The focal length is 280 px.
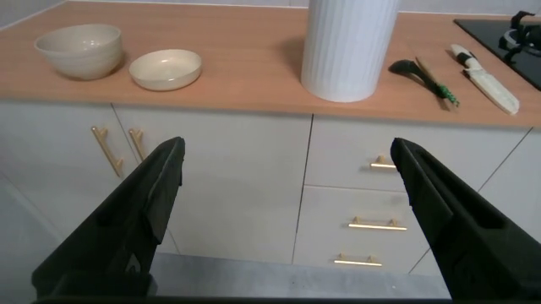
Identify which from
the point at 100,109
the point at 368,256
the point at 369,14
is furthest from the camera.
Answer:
the point at 368,256

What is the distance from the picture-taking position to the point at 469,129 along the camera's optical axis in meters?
0.486

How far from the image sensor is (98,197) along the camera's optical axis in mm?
736

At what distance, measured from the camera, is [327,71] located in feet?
1.418

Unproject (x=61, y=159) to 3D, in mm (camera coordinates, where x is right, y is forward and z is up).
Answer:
(-485, 633, -16)

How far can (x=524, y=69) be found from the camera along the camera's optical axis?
568mm

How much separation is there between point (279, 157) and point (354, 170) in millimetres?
160

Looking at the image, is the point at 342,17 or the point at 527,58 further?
the point at 527,58

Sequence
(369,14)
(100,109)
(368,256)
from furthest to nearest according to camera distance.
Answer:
(368,256) > (100,109) > (369,14)

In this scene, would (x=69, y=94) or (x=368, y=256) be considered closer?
(x=69, y=94)

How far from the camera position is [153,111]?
1.665 feet

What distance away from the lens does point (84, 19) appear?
2.568ft

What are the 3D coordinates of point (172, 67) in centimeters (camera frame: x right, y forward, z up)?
(-19.6, 54.8, 17.0)

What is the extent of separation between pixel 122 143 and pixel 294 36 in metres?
0.474

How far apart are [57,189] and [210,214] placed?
0.413 metres

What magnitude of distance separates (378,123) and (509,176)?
32.8cm

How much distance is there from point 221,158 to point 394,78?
0.379 meters

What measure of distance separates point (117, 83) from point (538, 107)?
0.752 m

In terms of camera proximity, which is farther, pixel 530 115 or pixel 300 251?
pixel 300 251

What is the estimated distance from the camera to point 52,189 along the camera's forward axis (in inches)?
28.57

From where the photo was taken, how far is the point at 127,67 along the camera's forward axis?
553mm

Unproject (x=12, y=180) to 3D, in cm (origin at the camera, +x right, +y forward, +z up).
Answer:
(-67.1, 70.8, -7.3)

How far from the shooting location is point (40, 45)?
0.486 metres
